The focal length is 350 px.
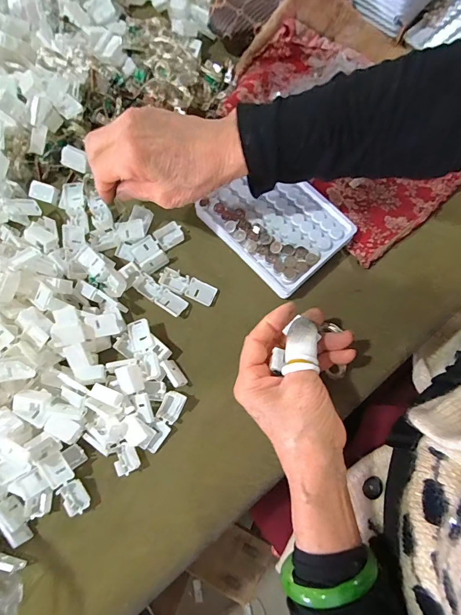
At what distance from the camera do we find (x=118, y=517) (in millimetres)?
280

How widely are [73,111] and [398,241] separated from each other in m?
0.343

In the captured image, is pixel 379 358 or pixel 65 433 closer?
pixel 65 433

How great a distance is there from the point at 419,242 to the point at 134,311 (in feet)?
0.961

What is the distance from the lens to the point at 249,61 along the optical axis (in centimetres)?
42.6

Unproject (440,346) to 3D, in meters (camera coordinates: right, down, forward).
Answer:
(0.252, 0.050, 0.407)

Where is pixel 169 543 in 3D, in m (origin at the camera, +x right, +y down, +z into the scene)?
(-0.052, 0.202, 0.270)

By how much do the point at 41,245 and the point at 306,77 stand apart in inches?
13.15

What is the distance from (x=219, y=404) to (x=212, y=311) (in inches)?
3.56

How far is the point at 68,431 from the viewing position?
277mm

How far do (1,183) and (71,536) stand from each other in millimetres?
347

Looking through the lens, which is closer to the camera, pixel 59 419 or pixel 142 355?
pixel 59 419

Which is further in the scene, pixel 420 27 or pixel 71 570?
pixel 420 27

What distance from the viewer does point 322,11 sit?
40.4 cm

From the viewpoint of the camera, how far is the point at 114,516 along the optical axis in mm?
280

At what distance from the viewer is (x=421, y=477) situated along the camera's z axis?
249 mm

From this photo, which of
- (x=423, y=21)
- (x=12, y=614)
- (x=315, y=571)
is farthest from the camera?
(x=423, y=21)

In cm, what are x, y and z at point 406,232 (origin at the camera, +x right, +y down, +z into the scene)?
(17.5, -7.0, 35.4)

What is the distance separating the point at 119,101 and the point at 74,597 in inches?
18.42

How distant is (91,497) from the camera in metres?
0.286

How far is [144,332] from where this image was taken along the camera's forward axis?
0.319 metres

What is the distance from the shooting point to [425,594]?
0.220 metres

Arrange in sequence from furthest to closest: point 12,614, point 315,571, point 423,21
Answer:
point 423,21 → point 12,614 → point 315,571
